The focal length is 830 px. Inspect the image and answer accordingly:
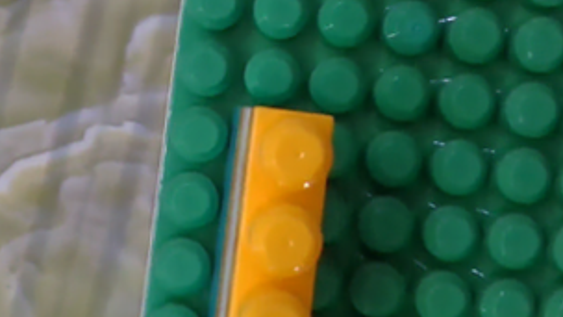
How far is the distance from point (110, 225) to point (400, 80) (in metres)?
0.173

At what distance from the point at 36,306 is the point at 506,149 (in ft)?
0.843

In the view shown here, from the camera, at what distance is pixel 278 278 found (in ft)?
1.048

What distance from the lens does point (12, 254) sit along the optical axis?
444 mm

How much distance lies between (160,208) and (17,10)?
5.36 inches

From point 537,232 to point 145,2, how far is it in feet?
0.758

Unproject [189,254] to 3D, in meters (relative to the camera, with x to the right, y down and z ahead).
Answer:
(-0.043, 0.045, 0.395)

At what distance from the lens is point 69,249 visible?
44.8 centimetres

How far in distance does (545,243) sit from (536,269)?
0.013m

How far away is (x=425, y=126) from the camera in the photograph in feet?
1.362

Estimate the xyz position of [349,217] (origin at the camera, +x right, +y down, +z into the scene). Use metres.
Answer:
(0.033, 0.029, 0.415)

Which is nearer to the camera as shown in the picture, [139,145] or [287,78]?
[287,78]

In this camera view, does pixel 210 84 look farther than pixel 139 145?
No

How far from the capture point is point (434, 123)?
1.363ft

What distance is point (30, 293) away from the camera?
1.465 ft

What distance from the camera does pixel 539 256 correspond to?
0.422 m

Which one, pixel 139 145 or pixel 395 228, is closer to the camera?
pixel 395 228

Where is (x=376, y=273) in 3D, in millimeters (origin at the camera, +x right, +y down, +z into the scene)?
(45, 55, 411)

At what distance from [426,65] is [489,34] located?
32 mm

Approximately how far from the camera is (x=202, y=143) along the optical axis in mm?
392

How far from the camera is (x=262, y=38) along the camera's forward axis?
0.402 meters
